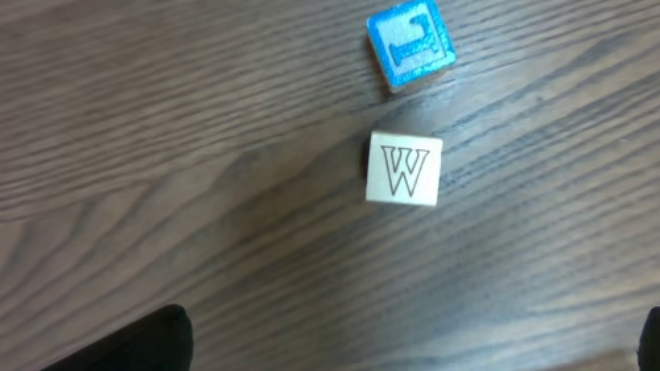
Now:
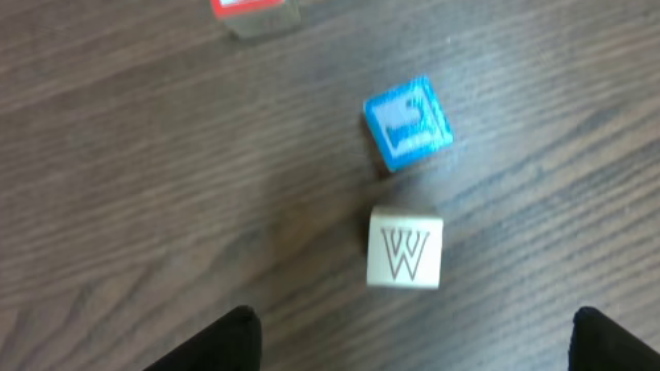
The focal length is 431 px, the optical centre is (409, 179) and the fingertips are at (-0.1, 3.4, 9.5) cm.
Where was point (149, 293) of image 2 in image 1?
[152, 209]
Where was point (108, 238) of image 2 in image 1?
[111, 153]
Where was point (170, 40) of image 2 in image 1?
out of view
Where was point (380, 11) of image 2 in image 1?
out of view
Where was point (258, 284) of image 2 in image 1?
[258, 203]
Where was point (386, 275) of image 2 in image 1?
[385, 192]
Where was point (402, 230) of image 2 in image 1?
[403, 147]
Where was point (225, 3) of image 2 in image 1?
out of view
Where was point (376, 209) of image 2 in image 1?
[377, 131]
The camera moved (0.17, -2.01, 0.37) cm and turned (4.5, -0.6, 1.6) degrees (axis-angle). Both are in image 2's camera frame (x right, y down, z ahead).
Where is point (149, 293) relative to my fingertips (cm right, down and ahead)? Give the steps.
Same point in image 1: (152, 209)
Lens distortion: small
Corrected for the turn = (152, 209) rotated by (-4.5, 0.6, -1.6) degrees = (157, 250)
Parallax in y = 250 − 293 = -43 px
Pixels from centre = 250 − 179 = 71 px
Depth = (focal length × move down − pixels from centre × move ahead) / parallax = (431 × (-2.01) − 71 × 0.37) / (-43) = (-866.31 − 26.27) / (-43) = -892.58 / (-43) = 20.8 cm
Right of the camera ≈ -12.7 cm
Down from the camera ≈ 5.6 cm
Offset = (right, down, depth) − fingertips = (-12.7, 5.6, 20.8) − (-0.1, 3.4, 9.5) = (-12.6, 2.2, 11.3) cm
Between the fingers? no
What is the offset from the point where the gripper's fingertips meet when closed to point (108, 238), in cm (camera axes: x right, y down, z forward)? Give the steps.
Same point in image 1: (111, 153)
Lens distortion: small
Corrected for the turn = (111, 153) rotated by (-4.5, 0.6, -1.6) degrees = (118, 195)
Parallax in y = 195 − 238 = -43 px
Pixels from centre = 195 − 179 = 16 px
Depth = (focal length × move down − pixels from centre × move ahead) / parallax = (431 × (-2.01) − 16 × 0.37) / (-43) = (-866.31 − 5.92) / (-43) = -872.23 / (-43) = 20.3 cm
Right of the camera ≈ -14.4 cm
Down from the camera ≈ 2.8 cm
Offset = (right, down, depth) − fingertips = (-14.4, 2.8, 20.3) − (-0.1, 3.4, 9.5) = (-14.3, -0.6, 10.8) cm
Between the fingers? no
